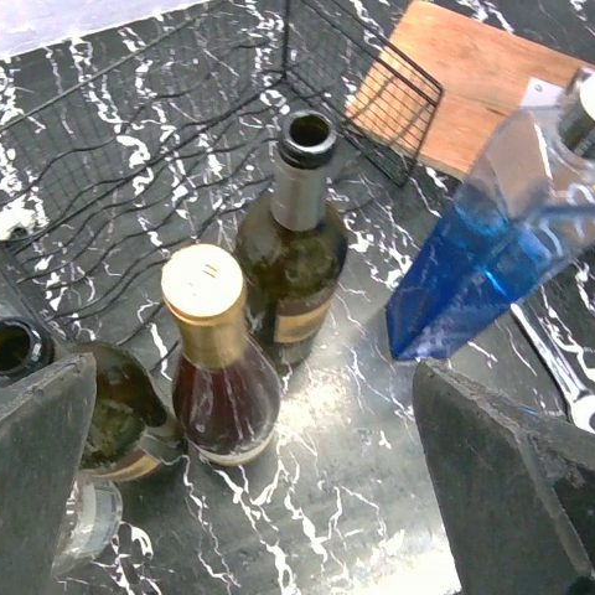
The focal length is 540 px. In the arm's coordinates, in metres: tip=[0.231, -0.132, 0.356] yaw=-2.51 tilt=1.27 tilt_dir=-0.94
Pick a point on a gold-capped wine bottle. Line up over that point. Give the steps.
Gold-capped wine bottle: pixel (221, 360)
Where the gripper would land: (247, 475)
Error right in the image: about -0.012 m
Error up in the image: about 0.022 m
Image right, in the arm's axes = (cos(yaw), sin(yaw)) = (cos(-2.51), sin(-2.51)) = (-0.807, -0.590)
Image up, in the arm's axes = (-sin(yaw), cos(yaw)) = (0.590, -0.807)
Move = error right * image right + error up * image up = -0.012 * (-0.807, -0.590) + 0.022 * (0.590, -0.807) = (0.023, -0.011) m
Goal = tip + move = (0.231, -0.132) + (0.023, -0.011) = (0.254, -0.143) m
Length of the move = sqrt(0.023^2 + (-0.011)^2) = 0.025 m
Lined up to begin with (within 0.02 m)? 0.025 >= 0.02, so no
